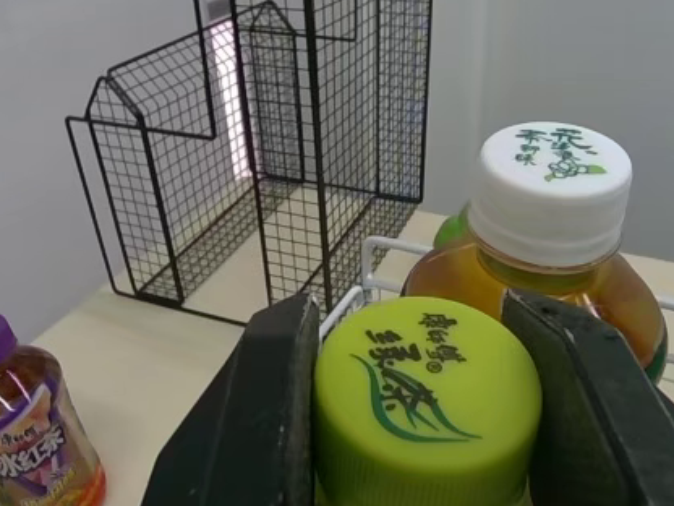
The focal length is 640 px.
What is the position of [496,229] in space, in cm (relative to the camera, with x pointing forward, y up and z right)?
(10.6, 0.4, 2.7)

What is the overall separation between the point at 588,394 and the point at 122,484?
0.429 metres

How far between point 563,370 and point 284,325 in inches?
1.36

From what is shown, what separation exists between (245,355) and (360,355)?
0.016m

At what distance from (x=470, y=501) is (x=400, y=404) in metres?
0.014

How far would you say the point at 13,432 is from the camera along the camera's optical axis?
1.133 feet

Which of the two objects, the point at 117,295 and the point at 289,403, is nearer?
the point at 289,403

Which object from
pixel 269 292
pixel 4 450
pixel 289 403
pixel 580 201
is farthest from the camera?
pixel 269 292

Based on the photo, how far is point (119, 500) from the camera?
422 millimetres

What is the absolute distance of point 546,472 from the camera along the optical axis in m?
0.076

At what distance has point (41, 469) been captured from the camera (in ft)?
1.191

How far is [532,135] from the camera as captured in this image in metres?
0.109

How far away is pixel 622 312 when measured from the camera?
0.360 feet

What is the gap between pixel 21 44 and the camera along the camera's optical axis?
593 mm

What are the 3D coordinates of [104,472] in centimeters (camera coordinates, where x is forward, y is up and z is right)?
(42.3, -14.4, -15.2)

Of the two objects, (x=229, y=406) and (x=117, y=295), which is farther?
(x=117, y=295)

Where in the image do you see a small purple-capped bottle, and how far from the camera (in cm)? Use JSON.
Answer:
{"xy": [17, 428], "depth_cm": 34.6}

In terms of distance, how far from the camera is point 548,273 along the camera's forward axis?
104mm
